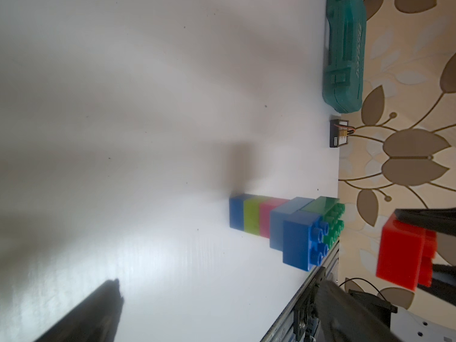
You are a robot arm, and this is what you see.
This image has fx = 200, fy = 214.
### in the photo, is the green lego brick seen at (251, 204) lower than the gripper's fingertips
no

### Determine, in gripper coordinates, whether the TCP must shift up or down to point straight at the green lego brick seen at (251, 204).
down

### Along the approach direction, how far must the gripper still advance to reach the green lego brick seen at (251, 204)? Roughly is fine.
11 cm

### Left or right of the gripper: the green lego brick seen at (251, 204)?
right

